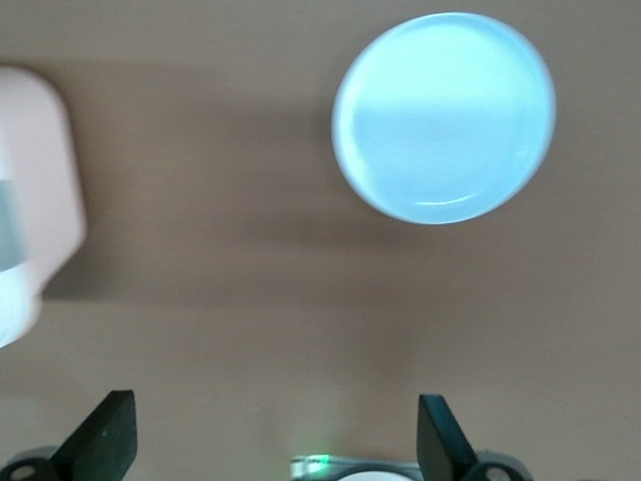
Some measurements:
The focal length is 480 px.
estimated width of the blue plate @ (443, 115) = 0.19 metres
